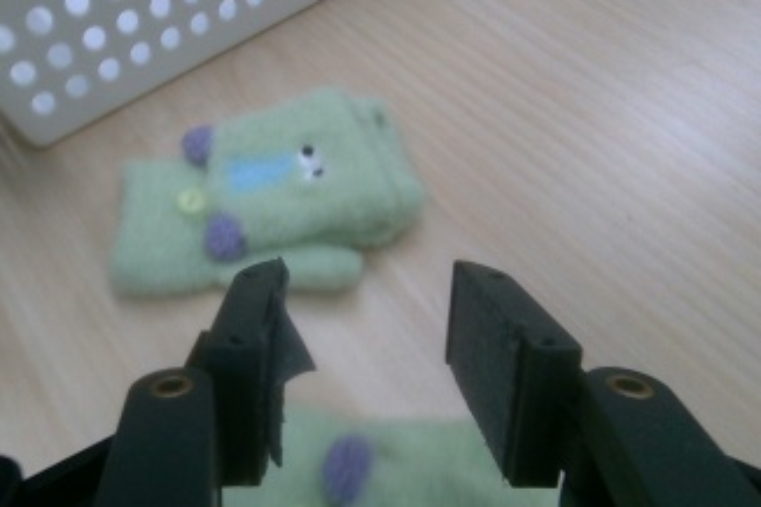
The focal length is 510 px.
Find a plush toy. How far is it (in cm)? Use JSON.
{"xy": [290, 185], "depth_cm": 18.5}
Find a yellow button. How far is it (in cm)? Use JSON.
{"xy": [190, 197], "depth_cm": 19.3}
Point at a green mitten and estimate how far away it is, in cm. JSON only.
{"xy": [381, 482], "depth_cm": 13.6}
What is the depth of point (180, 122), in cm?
22.8
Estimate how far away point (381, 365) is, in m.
0.173
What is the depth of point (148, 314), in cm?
18.4
